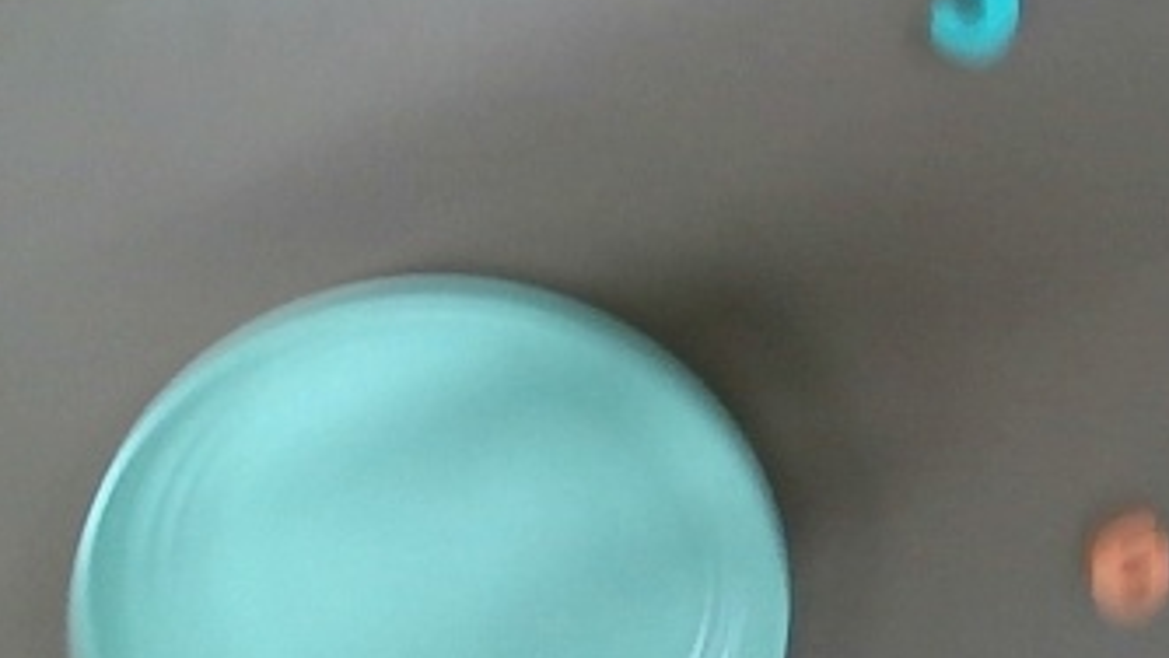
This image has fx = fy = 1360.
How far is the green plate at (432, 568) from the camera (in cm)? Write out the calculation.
Physical size ≈ 19.6 cm
Edges: (71, 609), (785, 609)
Size in the image = 785 - 71 = 714 px
Depth = focal length · physical size / size in the image = 1360 · 19.6 / 714 = 37.3 cm
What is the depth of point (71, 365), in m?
0.376
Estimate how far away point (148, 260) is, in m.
0.370
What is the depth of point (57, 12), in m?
0.351
